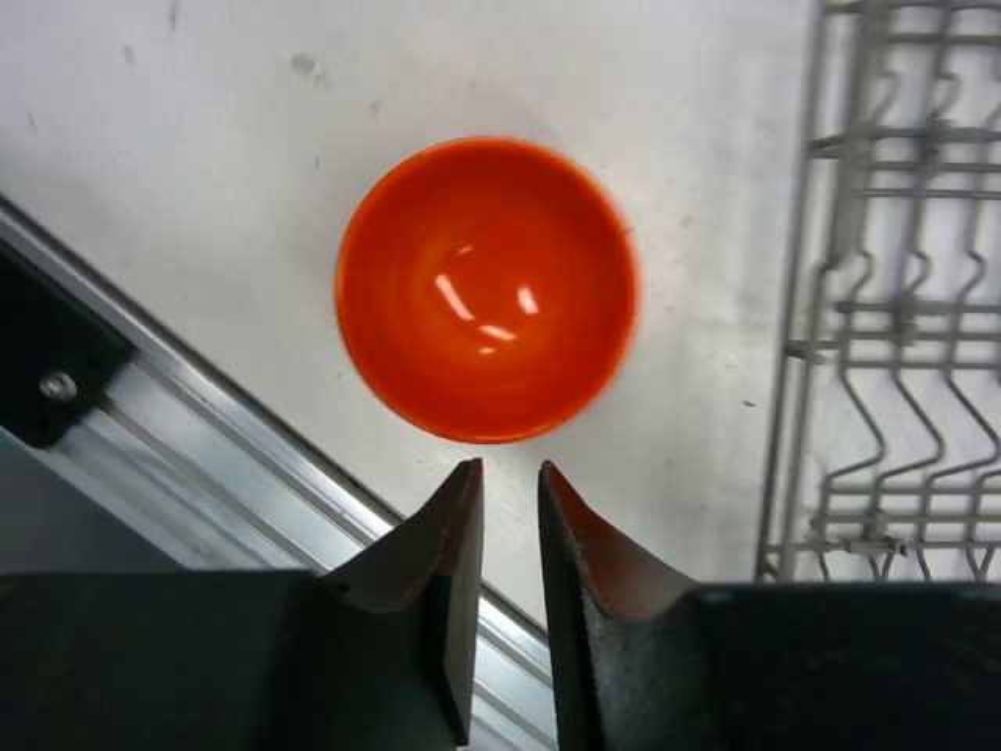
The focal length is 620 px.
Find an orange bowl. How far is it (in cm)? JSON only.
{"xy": [485, 285], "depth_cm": 26.1}
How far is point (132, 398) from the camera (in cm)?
30.2
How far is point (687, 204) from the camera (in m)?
0.305
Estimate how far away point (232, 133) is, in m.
0.288
